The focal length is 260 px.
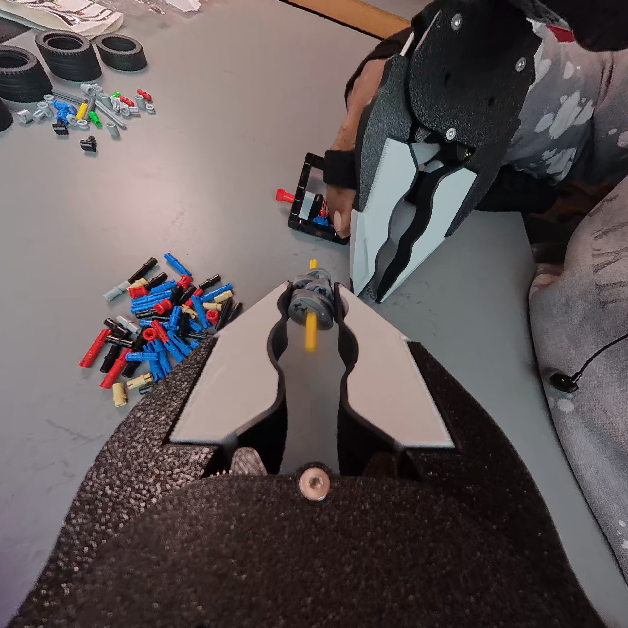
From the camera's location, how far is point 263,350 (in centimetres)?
9.0

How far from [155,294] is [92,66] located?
0.268m

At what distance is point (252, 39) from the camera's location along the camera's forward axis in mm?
375

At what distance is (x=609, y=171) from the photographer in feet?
0.941

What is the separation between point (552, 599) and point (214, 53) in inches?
19.93

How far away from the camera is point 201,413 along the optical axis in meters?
0.069

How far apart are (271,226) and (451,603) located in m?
0.231

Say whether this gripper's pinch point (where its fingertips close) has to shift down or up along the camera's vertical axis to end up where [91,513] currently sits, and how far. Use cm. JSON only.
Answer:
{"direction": "down", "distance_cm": 5.3}

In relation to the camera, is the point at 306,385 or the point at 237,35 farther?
the point at 237,35

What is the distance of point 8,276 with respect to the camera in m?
0.164

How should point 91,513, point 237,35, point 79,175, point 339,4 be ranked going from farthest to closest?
point 339,4, point 237,35, point 79,175, point 91,513

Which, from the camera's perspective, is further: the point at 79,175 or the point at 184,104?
the point at 184,104

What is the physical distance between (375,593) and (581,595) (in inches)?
1.34

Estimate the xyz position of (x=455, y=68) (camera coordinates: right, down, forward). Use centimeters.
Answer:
(7.1, -12.3, 13.2)

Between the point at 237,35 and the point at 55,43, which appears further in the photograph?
the point at 237,35

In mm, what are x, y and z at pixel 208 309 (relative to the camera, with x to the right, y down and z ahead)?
(-73, -3, 181)

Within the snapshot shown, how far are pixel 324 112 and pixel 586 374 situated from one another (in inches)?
14.71

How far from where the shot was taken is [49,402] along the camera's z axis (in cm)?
14.0

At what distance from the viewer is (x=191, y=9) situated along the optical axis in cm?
36.4

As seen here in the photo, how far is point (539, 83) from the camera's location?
0.787 feet

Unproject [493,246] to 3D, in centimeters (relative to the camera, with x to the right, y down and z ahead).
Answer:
(19.0, -7.2, 28.0)

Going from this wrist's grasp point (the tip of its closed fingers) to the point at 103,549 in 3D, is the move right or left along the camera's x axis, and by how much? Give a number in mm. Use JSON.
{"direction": "left", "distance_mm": 36}

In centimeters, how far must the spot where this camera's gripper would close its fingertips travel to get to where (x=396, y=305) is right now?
9.5

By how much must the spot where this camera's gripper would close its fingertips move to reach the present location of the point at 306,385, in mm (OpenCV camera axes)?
(-5, 61, 21)

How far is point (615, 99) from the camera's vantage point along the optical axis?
25.2cm

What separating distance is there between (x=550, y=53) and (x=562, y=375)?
10.82 inches

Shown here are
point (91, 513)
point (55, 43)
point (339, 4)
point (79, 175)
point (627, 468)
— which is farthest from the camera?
point (339, 4)
